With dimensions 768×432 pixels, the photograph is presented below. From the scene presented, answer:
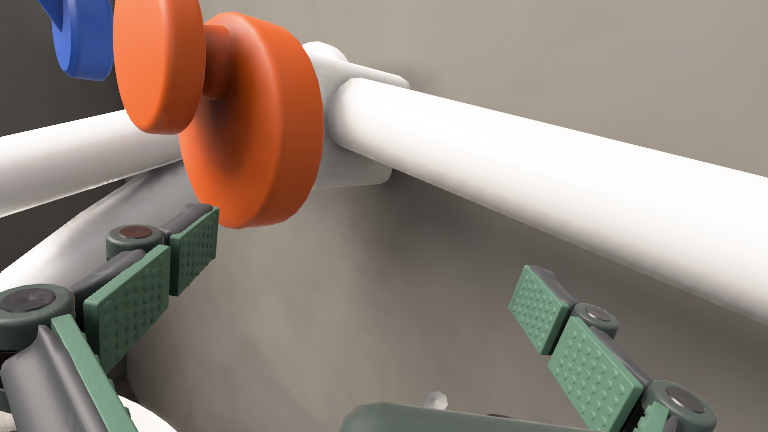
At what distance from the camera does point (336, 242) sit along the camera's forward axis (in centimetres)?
64.9

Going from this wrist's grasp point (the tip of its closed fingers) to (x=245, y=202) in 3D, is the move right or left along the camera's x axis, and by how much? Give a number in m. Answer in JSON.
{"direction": "left", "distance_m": 0.062}

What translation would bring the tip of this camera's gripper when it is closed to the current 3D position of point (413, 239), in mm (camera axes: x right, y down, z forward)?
(47, 13, 365)

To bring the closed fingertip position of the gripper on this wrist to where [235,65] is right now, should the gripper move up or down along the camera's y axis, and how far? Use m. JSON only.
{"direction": "up", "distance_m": 0.088}

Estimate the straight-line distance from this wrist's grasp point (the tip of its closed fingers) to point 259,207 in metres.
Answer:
0.060

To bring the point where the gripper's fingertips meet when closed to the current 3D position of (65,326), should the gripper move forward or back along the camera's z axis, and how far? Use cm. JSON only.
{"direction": "back", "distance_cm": 9.0}

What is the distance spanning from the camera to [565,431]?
1.29 inches

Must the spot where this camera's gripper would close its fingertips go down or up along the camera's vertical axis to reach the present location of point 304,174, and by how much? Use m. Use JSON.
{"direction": "up", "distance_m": 0.040}

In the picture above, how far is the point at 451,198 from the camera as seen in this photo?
0.487m

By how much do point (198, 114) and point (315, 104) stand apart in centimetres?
7.2

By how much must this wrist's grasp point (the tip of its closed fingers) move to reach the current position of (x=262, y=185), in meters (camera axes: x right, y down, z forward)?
(-0.051, -0.034, 0.000)

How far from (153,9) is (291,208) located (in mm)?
98

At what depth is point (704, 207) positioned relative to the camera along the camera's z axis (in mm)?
199

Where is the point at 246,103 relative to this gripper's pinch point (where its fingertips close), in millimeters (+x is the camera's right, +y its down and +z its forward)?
(-56, -70, -5)

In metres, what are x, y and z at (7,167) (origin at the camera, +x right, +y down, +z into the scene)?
(-0.253, -0.033, 0.252)

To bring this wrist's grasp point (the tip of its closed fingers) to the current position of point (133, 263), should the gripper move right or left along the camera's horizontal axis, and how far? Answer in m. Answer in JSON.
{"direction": "left", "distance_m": 0.067}

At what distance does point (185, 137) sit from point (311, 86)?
0.090 metres

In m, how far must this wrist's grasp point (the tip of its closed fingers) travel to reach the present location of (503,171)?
0.140

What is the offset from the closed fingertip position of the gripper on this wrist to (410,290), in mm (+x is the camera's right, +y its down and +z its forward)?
(44, 89, 379)

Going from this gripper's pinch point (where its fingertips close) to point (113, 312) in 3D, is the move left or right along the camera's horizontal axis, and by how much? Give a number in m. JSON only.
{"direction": "left", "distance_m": 0.065}
